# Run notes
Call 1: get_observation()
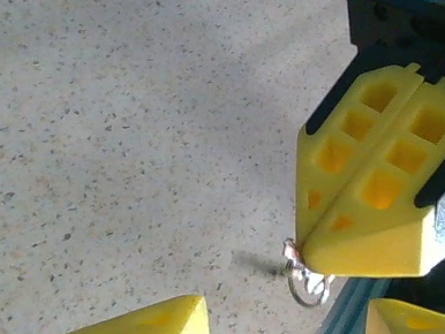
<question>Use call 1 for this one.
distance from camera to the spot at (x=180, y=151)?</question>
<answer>About 0.323 m.</answer>
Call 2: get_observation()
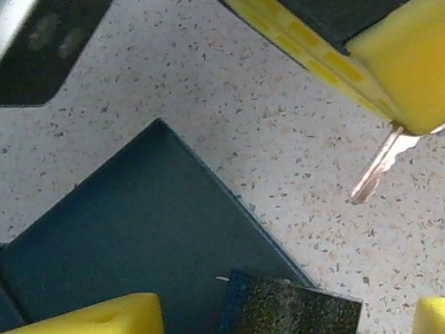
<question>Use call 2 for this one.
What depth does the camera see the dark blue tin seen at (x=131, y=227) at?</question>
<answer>About 0.128 m.</answer>
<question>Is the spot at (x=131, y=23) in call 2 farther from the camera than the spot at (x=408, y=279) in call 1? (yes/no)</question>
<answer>No.</answer>
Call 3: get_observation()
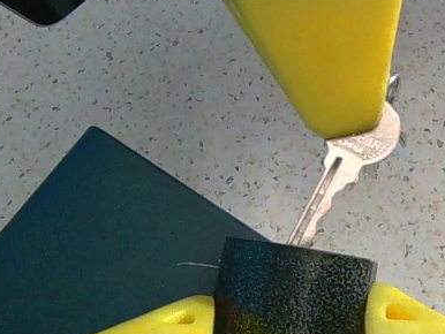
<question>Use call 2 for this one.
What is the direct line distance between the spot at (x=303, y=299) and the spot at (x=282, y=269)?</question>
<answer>About 0.019 m.</answer>
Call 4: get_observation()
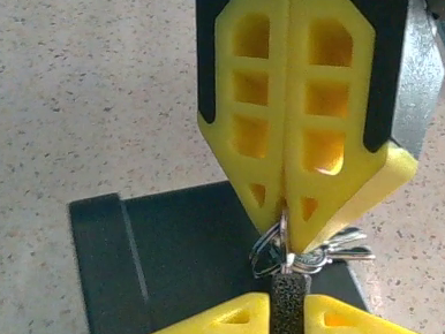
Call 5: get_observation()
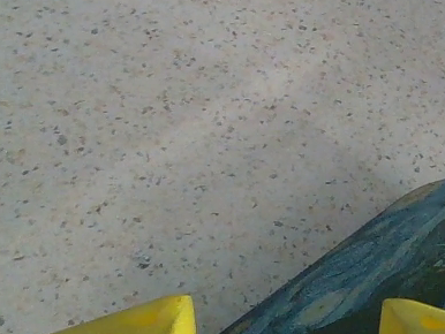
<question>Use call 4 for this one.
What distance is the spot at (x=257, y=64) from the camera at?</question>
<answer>About 0.104 m.</answer>
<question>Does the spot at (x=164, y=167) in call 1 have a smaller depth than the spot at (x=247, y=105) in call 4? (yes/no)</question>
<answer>No.</answer>
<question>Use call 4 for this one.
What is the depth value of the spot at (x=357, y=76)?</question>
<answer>About 0.090 m.</answer>
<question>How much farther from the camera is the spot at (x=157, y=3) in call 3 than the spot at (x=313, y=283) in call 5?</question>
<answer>0.107 m.</answer>
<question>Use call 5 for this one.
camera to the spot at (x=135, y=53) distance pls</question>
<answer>About 0.252 m.</answer>
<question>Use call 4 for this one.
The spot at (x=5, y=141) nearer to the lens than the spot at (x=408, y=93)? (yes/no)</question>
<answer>No.</answer>
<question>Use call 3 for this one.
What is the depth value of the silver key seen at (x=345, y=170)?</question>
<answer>About 0.094 m.</answer>
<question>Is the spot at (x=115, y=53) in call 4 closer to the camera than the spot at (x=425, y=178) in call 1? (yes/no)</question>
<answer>No.</answer>
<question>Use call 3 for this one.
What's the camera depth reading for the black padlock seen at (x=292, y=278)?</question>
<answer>About 0.085 m.</answer>
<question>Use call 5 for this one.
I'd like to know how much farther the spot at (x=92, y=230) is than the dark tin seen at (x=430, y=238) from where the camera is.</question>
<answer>About 0.071 m.</answer>
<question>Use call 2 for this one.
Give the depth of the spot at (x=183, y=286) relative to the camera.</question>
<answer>About 0.120 m.</answer>
